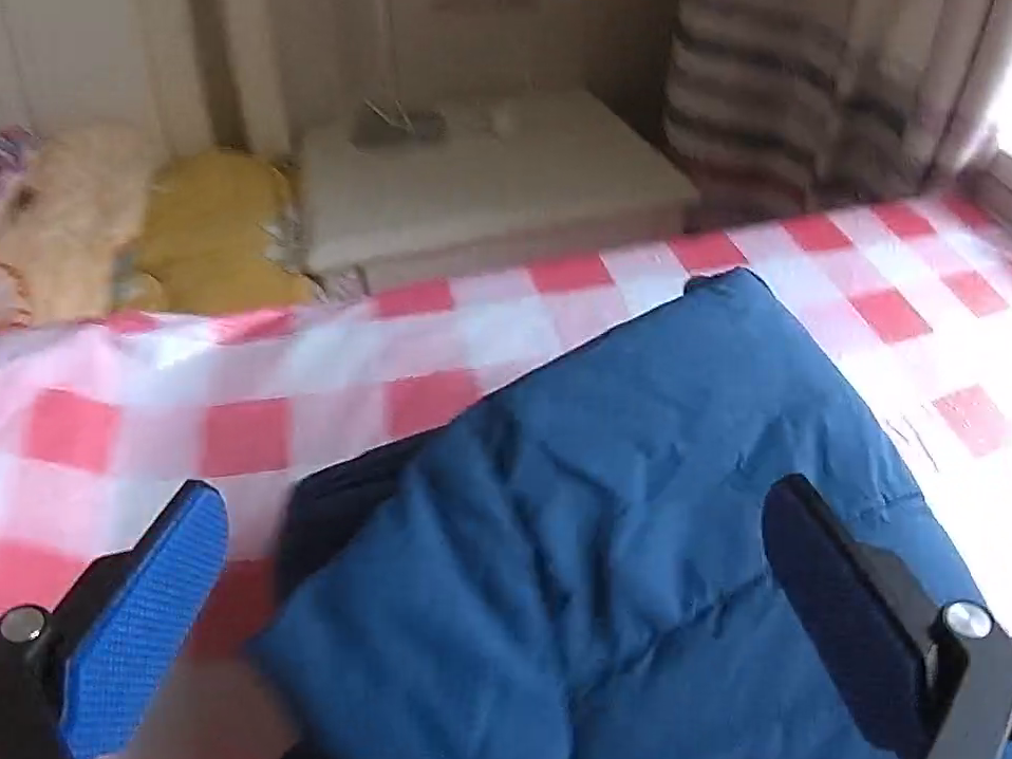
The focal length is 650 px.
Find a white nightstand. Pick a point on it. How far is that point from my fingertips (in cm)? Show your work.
Where the fingertips would meet: at (492, 475), depth ≈ 13.1 cm
White nightstand: at (529, 178), depth ≈ 89.2 cm
Forward = object depth - fingertip depth = 89.2 - 13.1 = 76.1 cm
Right of the fingertips ≈ 5.0 cm
Down from the fingertips ≈ -21.0 cm
Straight-line distance = sqrt(forward^2 + right^2 + down^2) = sqrt(76.1^2 + 5.0^2 + (-21.0)^2) = 79.1 cm
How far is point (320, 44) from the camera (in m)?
0.985
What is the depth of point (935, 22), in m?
0.512
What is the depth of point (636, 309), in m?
0.429
